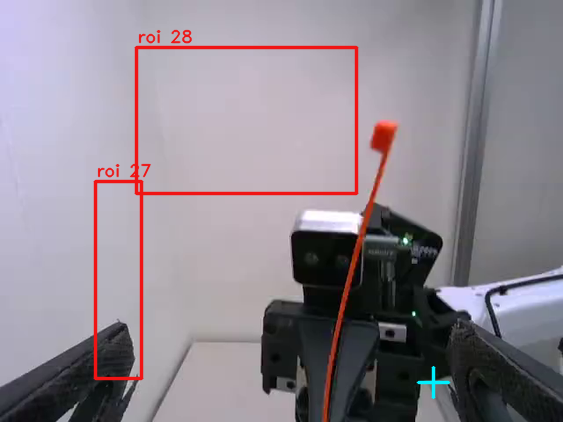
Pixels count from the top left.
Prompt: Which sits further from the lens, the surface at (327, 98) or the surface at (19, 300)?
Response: surface at (327, 98)

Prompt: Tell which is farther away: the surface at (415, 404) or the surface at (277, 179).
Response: surface at (277, 179)

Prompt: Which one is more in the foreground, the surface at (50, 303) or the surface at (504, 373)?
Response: surface at (504, 373)

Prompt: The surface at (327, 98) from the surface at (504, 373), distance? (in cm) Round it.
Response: 85

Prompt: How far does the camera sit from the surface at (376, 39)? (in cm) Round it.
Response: 81

